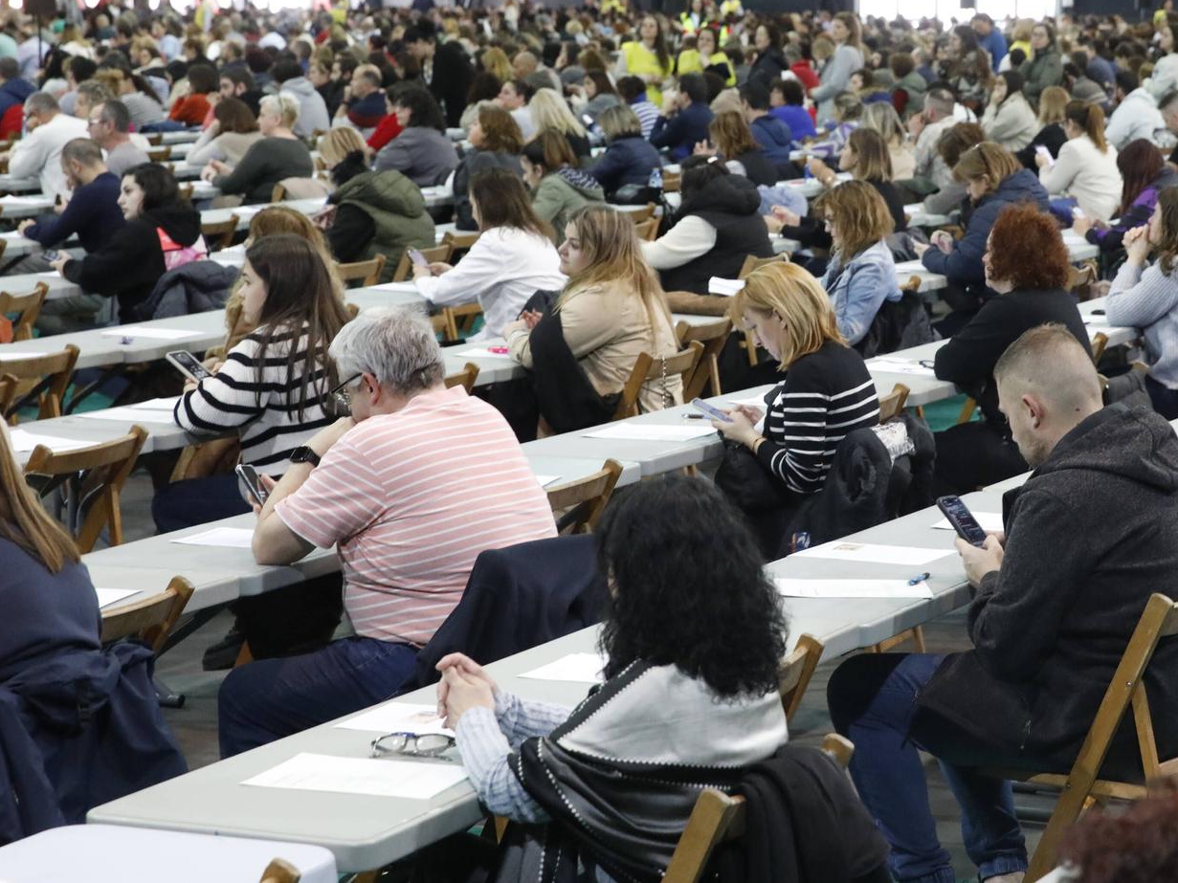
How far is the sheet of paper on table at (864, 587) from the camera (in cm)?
414.8
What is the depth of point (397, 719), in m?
3.314
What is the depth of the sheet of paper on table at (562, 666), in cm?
351.6
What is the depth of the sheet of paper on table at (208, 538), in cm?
451.2
